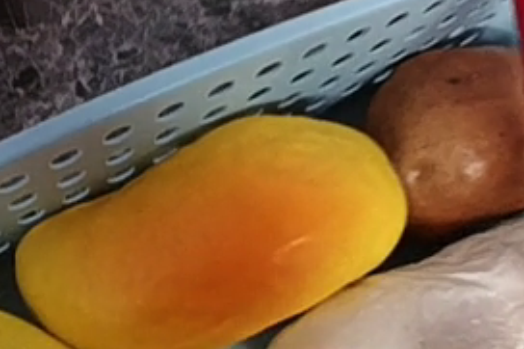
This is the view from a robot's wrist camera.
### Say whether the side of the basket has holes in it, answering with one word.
Yes

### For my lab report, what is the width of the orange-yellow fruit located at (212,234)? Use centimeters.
Close to 5.7 cm.

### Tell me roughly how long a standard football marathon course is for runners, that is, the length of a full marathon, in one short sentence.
A full marathon is about 42.2 kilometres long.

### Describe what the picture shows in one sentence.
A pale blue basket with holes in its side holds a large yellow and orange fruit, a brown potato-like item and something whitish, with a dark speckled surface behind it.

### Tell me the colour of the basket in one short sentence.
The basket is pale blue.

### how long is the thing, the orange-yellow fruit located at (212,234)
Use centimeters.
11.2 cm end to end.

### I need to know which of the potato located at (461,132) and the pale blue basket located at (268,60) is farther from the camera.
The more distant is the potato.

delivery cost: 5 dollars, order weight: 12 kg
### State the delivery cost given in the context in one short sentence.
The delivery cost is 5 dollars.

